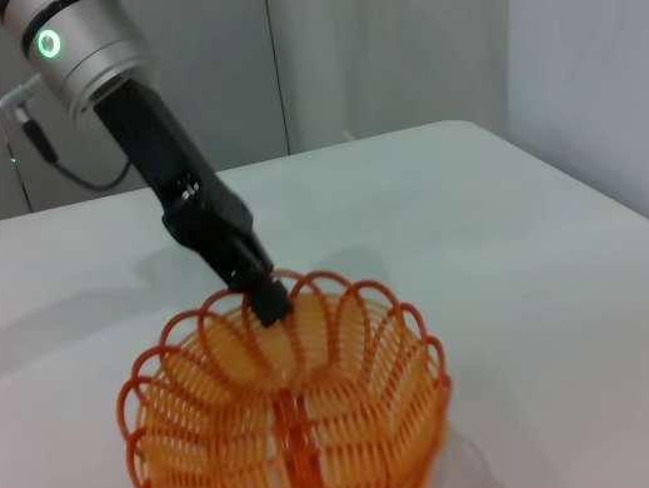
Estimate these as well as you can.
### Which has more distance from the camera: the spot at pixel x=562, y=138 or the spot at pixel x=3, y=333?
The spot at pixel x=562, y=138.

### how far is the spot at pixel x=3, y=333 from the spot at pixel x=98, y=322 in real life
Looks like 6.7 centimetres.

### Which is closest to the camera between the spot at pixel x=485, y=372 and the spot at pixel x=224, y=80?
That would be the spot at pixel x=485, y=372.

